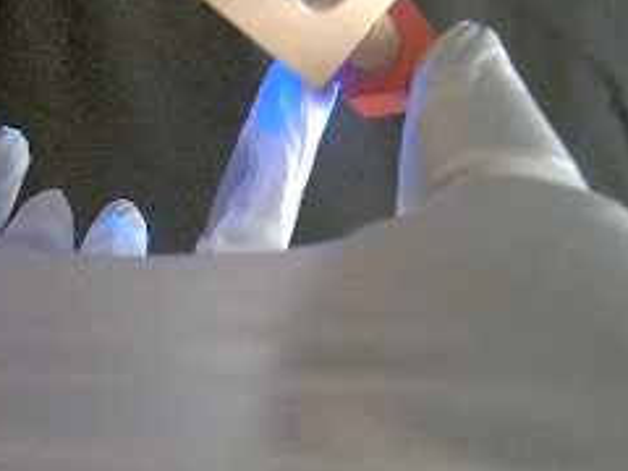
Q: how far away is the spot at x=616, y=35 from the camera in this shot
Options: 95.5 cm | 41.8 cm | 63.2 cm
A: 63.2 cm
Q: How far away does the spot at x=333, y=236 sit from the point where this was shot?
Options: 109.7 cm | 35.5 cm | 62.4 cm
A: 62.4 cm
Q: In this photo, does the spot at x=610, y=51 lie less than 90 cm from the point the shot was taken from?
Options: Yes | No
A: Yes
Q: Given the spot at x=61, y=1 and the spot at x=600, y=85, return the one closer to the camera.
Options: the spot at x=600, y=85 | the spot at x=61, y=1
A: the spot at x=61, y=1
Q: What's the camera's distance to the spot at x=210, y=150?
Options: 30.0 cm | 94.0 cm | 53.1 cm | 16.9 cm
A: 53.1 cm
